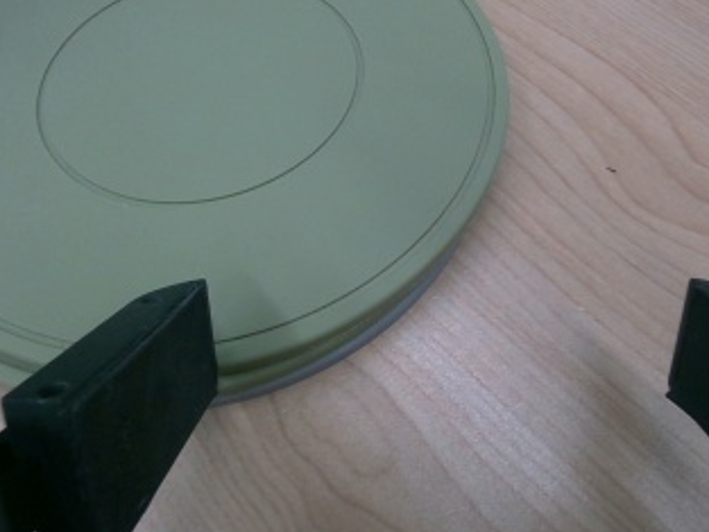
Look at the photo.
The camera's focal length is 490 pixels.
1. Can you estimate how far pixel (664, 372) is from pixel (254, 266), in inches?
About 3.7 inches
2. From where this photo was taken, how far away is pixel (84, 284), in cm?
About 9.7 centimetres
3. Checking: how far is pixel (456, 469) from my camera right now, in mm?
About 101 millimetres
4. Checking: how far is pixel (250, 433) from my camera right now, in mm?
About 108 millimetres
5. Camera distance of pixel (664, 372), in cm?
About 10.6 centimetres
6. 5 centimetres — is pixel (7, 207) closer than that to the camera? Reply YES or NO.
NO
